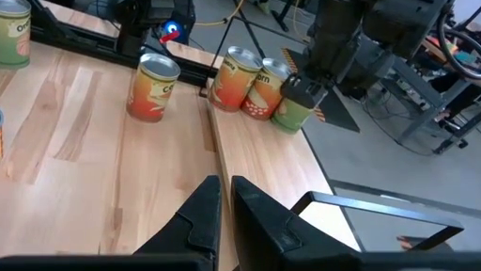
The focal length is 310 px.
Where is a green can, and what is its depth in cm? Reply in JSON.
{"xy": [291, 114], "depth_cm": 57.8}
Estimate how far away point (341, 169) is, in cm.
216.8
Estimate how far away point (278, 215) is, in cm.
7.5
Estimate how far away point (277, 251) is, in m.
0.060
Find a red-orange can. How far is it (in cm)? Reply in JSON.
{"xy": [240, 66], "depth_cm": 51.5}
